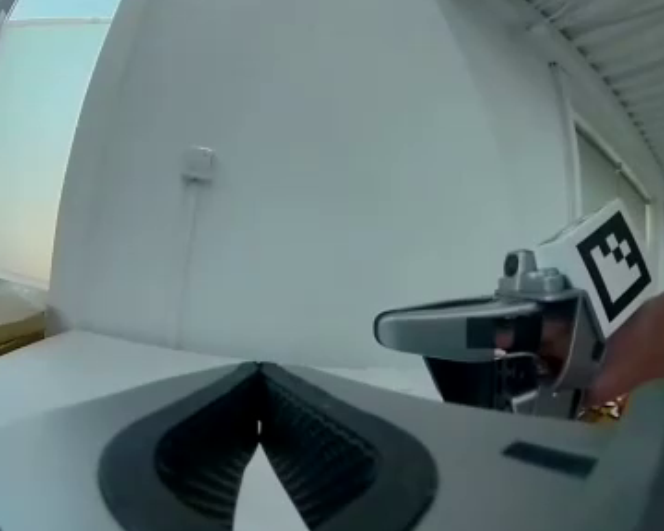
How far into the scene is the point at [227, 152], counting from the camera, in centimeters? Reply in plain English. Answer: The distance between the lens and the point at [227, 152] is 68.7 cm.
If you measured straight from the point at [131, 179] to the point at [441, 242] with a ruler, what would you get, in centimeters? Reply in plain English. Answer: From the point at [131, 179] to the point at [441, 242] it is 100.8 cm.
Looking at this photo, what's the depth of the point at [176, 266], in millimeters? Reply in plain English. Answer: The camera is separated from the point at [176, 266] by 664 mm.
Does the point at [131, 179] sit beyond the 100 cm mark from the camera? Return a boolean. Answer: False
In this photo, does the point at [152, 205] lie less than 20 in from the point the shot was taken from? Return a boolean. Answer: False
